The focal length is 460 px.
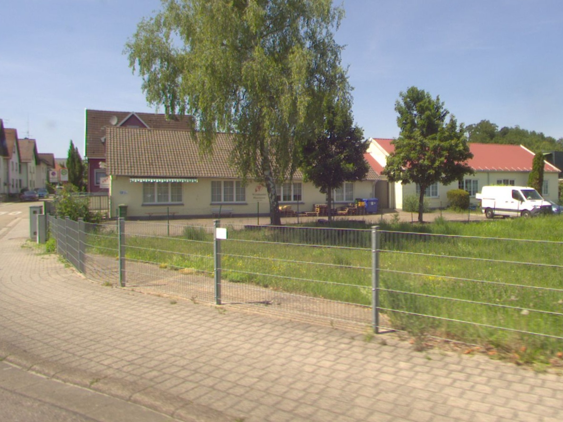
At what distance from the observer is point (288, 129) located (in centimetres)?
1702

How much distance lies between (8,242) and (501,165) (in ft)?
140

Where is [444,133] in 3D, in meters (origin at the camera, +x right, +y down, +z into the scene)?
(9.45, -4.29, 25.82)

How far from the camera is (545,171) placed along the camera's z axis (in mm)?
46368

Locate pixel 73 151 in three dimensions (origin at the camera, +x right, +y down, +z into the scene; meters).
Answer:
(-22.49, -6.34, 53.41)

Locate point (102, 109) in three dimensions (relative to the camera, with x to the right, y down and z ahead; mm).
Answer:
(-20533, -11384, 56145)

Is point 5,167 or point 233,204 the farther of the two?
point 5,167

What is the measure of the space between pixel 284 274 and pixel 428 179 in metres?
21.0

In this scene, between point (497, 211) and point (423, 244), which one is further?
point (497, 211)

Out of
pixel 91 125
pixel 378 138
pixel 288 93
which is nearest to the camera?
pixel 288 93

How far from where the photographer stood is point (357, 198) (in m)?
38.5

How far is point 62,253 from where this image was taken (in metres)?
13.8

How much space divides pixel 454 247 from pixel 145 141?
1029 inches

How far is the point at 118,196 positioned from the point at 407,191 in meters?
23.5

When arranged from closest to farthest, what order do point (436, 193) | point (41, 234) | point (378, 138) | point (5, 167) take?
point (41, 234) → point (436, 193) → point (378, 138) → point (5, 167)

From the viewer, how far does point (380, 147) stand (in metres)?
43.5

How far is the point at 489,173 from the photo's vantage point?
43632mm

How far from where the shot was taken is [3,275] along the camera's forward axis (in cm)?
1036

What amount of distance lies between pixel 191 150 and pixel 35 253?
22157 millimetres

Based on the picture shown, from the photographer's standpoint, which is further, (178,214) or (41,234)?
(178,214)

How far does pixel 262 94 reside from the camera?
16.7 metres

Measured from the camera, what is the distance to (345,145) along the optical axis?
25.4 meters

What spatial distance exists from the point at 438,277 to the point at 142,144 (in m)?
29.3
